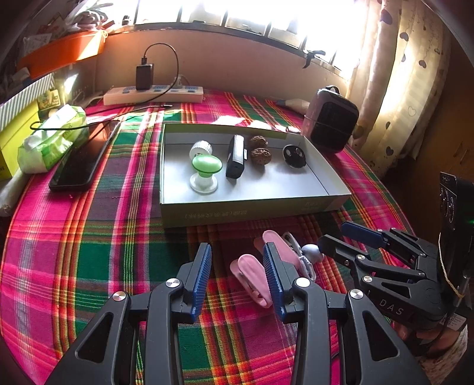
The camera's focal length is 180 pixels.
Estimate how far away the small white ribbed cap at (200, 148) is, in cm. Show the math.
Real span ~ 2.9 cm
Endpoints: (189, 153), (211, 145)
Span in the image = sqrt((211 - 189)**2 + (153 - 145)**2) = 23 px
Depth = focal length * real span / span in the image = 180 * 2.9 / 23 = 22.7 cm
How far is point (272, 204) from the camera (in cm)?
17.9
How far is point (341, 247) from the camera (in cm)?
13.8
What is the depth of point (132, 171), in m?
0.202
